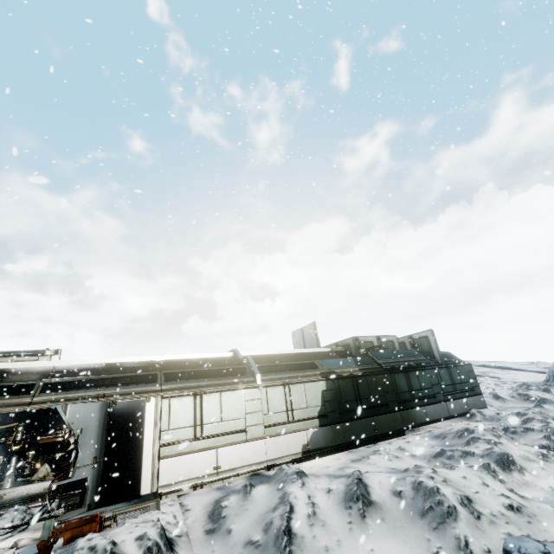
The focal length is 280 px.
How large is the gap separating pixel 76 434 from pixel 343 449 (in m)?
9.51

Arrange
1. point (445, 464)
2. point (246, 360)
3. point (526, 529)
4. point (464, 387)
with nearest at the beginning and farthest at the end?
point (526, 529) → point (445, 464) → point (246, 360) → point (464, 387)

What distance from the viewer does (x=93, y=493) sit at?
7688 mm

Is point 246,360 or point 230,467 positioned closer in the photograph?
point 230,467

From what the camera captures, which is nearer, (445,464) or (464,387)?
(445,464)

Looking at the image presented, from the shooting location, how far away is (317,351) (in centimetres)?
1616

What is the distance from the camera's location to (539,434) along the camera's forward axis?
11297mm

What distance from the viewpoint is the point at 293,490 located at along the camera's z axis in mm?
7281

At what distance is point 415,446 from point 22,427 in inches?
677

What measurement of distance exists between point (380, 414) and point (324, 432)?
328cm

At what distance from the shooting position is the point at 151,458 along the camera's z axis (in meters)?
8.71

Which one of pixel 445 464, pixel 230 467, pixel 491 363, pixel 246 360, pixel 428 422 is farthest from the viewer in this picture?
pixel 491 363

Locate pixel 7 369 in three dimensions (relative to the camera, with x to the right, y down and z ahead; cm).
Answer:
(-979, 335, 1005)

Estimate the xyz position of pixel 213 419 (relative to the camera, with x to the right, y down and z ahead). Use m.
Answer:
(-2.25, 5.03, 9.78)

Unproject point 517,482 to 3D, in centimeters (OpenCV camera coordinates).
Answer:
(704, 602, 812)

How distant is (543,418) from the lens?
13.1m

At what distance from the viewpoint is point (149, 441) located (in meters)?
8.86

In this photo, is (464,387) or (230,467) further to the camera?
(464,387)

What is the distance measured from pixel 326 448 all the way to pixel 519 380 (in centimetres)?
3050

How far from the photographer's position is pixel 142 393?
951 cm

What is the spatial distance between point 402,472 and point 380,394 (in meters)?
5.36

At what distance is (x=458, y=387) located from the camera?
1600 cm

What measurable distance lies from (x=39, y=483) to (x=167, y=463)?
7930mm
